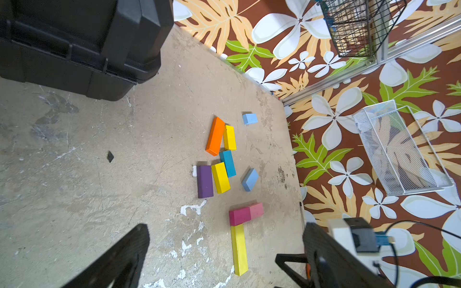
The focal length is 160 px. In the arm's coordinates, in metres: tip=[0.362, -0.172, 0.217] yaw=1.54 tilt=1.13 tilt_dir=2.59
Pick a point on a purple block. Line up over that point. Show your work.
Purple block: at (204, 170)
Spot straight below the gripper: (122, 226)
Offset right in the picture: about 0.121 m
Offset up in the picture: about 0.094 m
Picture right, in the arm's axes = (cos(yaw), sin(yaw)) = (cos(1.54), sin(1.54)) = (0.031, 1.000)
Picture up, in the arm's axes = (-sin(yaw), cos(yaw)) = (-1.000, 0.031)
Move = offset right * picture right + offset up * picture up = 0.121 * (0.031, 1.000) + 0.094 * (-1.000, 0.031) = (-0.090, 0.124) m
New position = tip + move = (0.362, -0.172) + (-0.090, 0.124) = (0.272, -0.048) m
Distance to move = sqrt((-0.090)^2 + 0.124^2) = 0.153 m
Lined up to begin with (within 0.02 m)? 0.153 >= 0.02, so no
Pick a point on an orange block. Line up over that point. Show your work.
Orange block: at (213, 145)
Spot straight below the gripper: (122, 226)
Offset right in the picture: about 0.142 m
Offset up in the picture: about 0.152 m
Picture right, in the arm's axes = (cos(yaw), sin(yaw)) = (cos(1.54), sin(1.54)) = (0.031, 1.000)
Picture up, in the arm's axes = (-sin(yaw), cos(yaw)) = (-1.000, 0.031)
Move = offset right * picture right + offset up * picture up = 0.142 * (0.031, 1.000) + 0.152 * (-1.000, 0.031) = (-0.148, 0.147) m
New position = tip + move = (0.362, -0.172) + (-0.148, 0.147) = (0.214, -0.025) m
Distance to move = sqrt((-0.148)^2 + 0.147^2) = 0.209 m
Lined up to begin with (within 0.02 m)? 0.209 >= 0.02, so no
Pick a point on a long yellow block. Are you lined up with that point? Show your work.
Long yellow block: at (229, 134)
Spot straight below the gripper: (122, 226)
Offset right in the picture: about 0.192 m
Offset up in the picture: about 0.196 m
Picture right, in the arm's axes = (cos(yaw), sin(yaw)) = (cos(1.54), sin(1.54)) = (0.031, 1.000)
Picture up, in the arm's axes = (-sin(yaw), cos(yaw)) = (-1.000, 0.031)
Move = offset right * picture right + offset up * picture up = 0.192 * (0.031, 1.000) + 0.196 * (-1.000, 0.031) = (-0.190, 0.198) m
New position = tip + move = (0.362, -0.172) + (-0.190, 0.198) = (0.172, 0.026) m
Distance to move = sqrt((-0.190)^2 + 0.198^2) = 0.274 m
Lined up (within 0.02 m)? 0.274 >= 0.02, so no
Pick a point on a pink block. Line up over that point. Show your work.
Pink block: at (239, 216)
Spot straight below the gripper: (122, 226)
Offset right in the picture: about 0.230 m
Offset up in the picture: about 0.014 m
Picture right, in the arm's axes = (cos(yaw), sin(yaw)) = (cos(1.54), sin(1.54)) = (0.031, 1.000)
Picture up, in the arm's axes = (-sin(yaw), cos(yaw)) = (-1.000, 0.031)
Move = offset right * picture right + offset up * picture up = 0.230 * (0.031, 1.000) + 0.014 * (-1.000, 0.031) = (-0.007, 0.230) m
New position = tip + move = (0.362, -0.172) + (-0.007, 0.230) = (0.355, 0.058) m
Distance to move = sqrt((-0.007)^2 + 0.230^2) = 0.230 m
Lined up to begin with (within 0.02 m)? 0.230 >= 0.02, so no
